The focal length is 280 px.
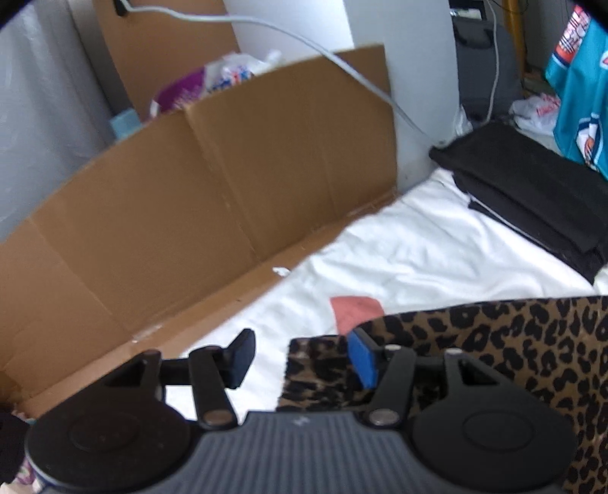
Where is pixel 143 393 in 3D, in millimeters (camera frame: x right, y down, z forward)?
(-44, 35, 63)

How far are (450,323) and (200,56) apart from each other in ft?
2.000

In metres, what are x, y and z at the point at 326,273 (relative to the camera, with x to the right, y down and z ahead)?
(0.027, 0.006, 0.306)

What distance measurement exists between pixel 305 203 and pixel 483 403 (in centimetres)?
33.8

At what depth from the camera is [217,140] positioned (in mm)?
272

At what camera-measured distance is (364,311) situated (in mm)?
262

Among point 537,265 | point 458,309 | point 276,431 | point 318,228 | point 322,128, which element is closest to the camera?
point 276,431

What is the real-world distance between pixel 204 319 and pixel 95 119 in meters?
0.297

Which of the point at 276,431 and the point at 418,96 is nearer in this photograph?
the point at 276,431

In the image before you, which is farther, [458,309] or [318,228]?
[318,228]

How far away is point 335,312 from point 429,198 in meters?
0.203

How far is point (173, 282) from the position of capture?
348 millimetres

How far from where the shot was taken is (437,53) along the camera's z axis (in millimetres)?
315

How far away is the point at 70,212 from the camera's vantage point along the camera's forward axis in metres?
0.237

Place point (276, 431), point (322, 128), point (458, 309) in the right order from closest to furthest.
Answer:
point (276, 431) → point (458, 309) → point (322, 128)

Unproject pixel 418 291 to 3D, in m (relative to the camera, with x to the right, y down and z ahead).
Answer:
(0.115, 0.023, 0.262)

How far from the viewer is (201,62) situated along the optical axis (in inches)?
16.93

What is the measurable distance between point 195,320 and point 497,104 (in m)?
0.860

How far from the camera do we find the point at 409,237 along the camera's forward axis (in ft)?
1.006

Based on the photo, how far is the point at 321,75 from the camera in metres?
0.265

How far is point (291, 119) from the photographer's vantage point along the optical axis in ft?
0.952

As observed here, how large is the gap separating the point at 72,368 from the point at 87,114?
1.234 ft
